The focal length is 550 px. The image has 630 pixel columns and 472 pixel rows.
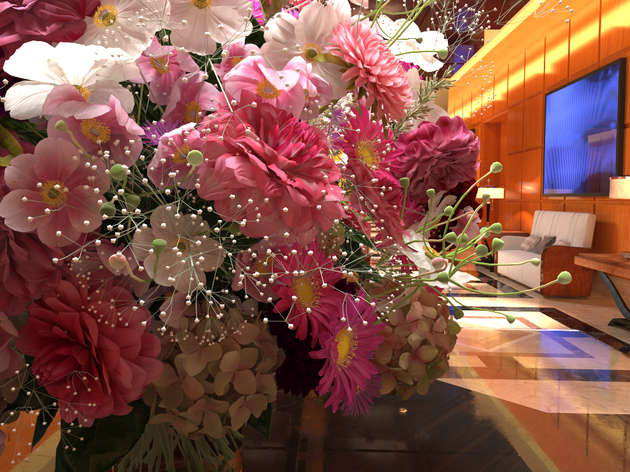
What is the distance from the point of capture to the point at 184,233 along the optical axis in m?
0.35

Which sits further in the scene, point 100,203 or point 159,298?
point 159,298

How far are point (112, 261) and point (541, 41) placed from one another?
8.81 m

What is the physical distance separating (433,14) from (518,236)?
3.23 metres

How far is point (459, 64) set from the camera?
893cm

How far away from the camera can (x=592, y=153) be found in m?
6.31

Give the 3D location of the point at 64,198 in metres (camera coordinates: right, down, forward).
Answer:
(-0.15, -0.01, 0.33)

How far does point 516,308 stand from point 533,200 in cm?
335

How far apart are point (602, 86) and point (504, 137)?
4.71 meters

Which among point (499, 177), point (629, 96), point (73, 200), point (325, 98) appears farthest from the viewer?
point (499, 177)

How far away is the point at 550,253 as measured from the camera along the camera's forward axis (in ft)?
19.3

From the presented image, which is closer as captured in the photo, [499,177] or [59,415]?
[59,415]

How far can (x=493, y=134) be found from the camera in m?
11.0

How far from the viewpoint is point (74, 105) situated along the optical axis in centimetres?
32

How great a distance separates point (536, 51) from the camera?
322 inches

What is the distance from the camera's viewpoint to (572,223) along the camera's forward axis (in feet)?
20.6

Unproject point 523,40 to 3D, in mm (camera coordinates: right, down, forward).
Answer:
(3375, -2812, 8835)

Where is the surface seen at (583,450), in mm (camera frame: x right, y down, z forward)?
(347, 305, 705)

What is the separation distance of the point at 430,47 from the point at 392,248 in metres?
0.22

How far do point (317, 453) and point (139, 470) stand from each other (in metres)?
0.32

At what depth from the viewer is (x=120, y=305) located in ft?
1.26

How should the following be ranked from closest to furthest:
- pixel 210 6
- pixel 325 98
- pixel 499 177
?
1. pixel 210 6
2. pixel 325 98
3. pixel 499 177

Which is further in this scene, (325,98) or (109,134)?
(325,98)
